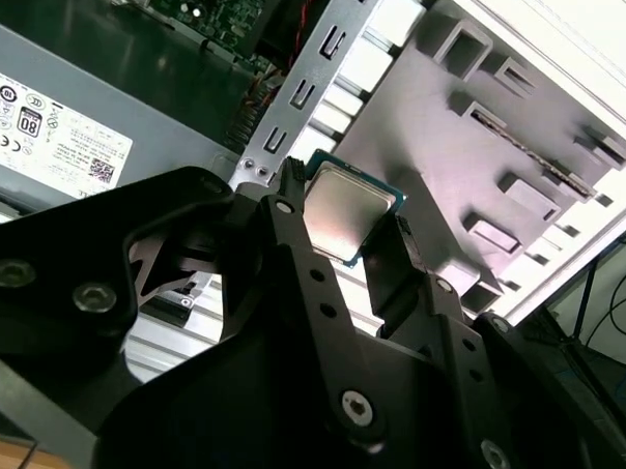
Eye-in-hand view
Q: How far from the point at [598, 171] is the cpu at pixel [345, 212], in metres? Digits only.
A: 0.331
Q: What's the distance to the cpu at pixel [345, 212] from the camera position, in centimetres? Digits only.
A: 14.4
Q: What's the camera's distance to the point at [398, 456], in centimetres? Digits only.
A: 6.5
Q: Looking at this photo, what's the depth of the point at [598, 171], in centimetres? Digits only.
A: 36.3
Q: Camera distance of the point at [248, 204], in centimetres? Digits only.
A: 11.8
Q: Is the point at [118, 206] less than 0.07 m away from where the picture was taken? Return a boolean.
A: false
